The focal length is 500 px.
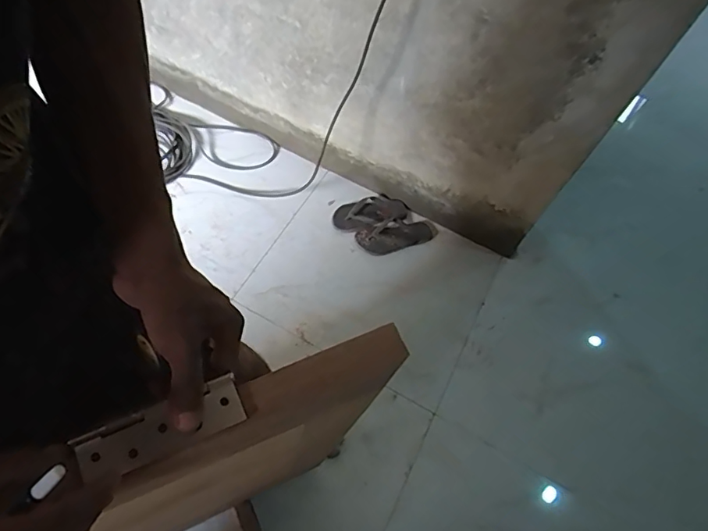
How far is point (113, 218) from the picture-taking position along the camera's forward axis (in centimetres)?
35.9

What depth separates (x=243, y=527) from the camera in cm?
101.1

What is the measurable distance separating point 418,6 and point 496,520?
111.5 centimetres

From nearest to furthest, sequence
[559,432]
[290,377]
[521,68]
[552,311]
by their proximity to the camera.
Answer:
[290,377] → [521,68] → [559,432] → [552,311]

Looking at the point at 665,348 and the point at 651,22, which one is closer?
the point at 651,22

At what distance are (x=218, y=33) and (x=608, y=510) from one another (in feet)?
5.020

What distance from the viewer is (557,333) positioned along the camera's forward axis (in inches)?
55.19

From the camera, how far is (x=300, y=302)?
1336 mm

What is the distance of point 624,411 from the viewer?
1.305 metres

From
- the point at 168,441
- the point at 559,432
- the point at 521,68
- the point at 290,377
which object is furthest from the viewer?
the point at 559,432

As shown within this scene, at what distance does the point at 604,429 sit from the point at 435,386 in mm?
423

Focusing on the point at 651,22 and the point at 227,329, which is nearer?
the point at 227,329

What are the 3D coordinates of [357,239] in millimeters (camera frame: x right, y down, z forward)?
(9, -75, 1445)

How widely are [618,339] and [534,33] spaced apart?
0.848 m

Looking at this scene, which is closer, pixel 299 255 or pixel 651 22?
pixel 651 22

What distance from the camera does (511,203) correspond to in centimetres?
132.3

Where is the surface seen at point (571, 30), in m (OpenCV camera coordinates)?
(0.386, -0.418, 0.929)

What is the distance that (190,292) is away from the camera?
1.213 feet

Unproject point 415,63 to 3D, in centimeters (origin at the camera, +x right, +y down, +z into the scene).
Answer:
(13.7, -45.7, 115.4)

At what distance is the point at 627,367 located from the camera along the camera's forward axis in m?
1.354

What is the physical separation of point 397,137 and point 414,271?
0.364 metres

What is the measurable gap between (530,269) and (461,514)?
69.8 cm

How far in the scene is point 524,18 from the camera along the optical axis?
96.6 centimetres
